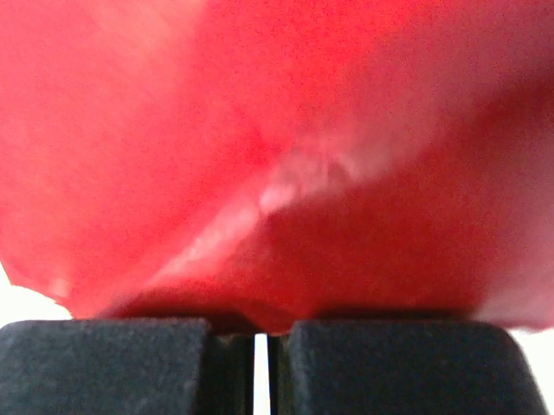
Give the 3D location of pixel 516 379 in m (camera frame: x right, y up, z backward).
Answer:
(0.020, -0.015, -0.032)

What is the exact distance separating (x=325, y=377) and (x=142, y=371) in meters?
0.016

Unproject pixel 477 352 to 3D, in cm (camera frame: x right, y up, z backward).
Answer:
(1.8, -1.3, -3.3)

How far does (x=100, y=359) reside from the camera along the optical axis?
0.032 meters

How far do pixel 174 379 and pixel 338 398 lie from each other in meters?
0.014

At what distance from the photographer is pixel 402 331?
3.4cm

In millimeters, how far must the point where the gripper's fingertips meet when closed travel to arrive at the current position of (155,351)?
117

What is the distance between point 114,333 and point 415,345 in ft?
0.089

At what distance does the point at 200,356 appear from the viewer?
36mm

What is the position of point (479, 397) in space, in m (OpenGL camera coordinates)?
(0.017, -0.016, -0.031)

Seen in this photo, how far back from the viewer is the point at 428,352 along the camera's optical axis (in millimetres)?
33

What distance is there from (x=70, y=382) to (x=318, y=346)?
21 millimetres

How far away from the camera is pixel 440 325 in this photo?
3.5cm

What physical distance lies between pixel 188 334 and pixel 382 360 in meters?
0.018

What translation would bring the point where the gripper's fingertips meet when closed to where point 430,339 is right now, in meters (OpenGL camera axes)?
(0.020, 0.006, 0.116)

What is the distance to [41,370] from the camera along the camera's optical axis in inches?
1.21

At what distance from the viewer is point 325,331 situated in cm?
3.4

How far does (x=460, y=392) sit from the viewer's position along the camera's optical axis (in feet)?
0.101

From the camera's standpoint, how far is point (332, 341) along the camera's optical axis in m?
0.033
